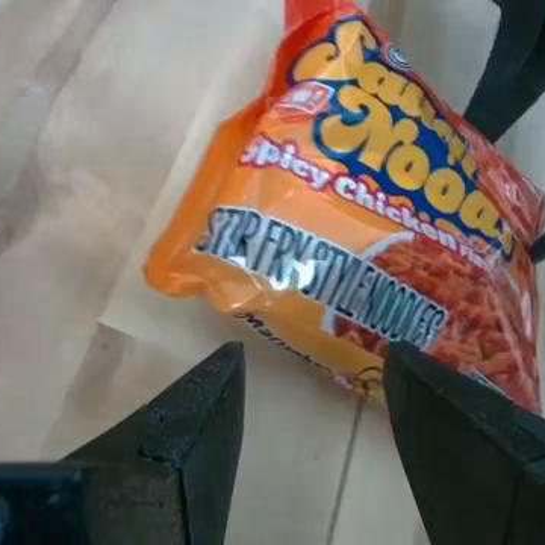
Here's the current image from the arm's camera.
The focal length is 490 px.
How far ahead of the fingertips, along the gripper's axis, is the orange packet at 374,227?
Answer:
2.9 centimetres
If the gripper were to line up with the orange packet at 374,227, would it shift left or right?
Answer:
Right
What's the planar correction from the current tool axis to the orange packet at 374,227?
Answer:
Right 1.7 centimetres / up 2.4 centimetres
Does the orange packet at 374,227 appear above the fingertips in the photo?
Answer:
Yes
